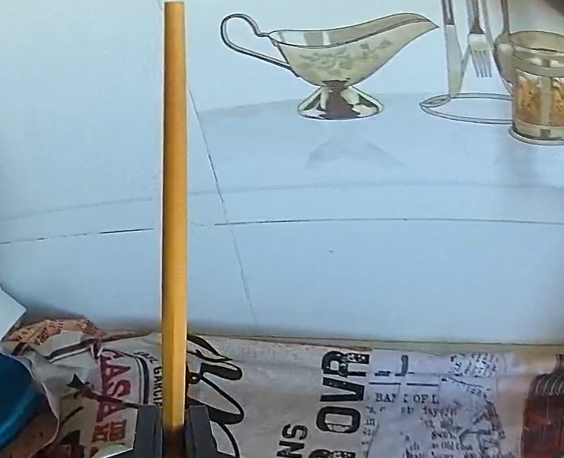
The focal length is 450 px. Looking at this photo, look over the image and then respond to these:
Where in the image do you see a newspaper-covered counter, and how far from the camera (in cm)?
(429, 446), 34.7 cm

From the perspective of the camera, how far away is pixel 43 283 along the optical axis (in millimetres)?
435

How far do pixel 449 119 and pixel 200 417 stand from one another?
0.254m

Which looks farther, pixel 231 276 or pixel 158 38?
pixel 231 276

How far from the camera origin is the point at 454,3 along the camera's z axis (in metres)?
0.237

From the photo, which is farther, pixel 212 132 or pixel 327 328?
pixel 327 328

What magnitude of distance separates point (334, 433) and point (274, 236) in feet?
0.601

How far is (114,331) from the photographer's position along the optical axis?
0.453 m

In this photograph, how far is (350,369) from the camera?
37.0 centimetres

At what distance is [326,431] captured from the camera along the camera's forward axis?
0.374 metres

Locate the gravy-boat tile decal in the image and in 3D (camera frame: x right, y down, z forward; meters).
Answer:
(328, 49), at (0.035, -0.114, 0.270)

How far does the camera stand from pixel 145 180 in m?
0.345

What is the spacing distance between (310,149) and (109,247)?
0.685 feet

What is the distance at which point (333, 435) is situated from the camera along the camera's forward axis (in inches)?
14.55

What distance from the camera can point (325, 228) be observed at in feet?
1.138

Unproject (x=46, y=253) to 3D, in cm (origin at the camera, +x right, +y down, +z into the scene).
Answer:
(-23.7, 2.0, 41.0)

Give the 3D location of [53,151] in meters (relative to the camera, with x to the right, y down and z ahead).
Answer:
(-0.186, -0.072, 0.338)

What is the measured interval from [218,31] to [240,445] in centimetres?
34.0

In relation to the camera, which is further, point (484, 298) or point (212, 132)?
point (484, 298)
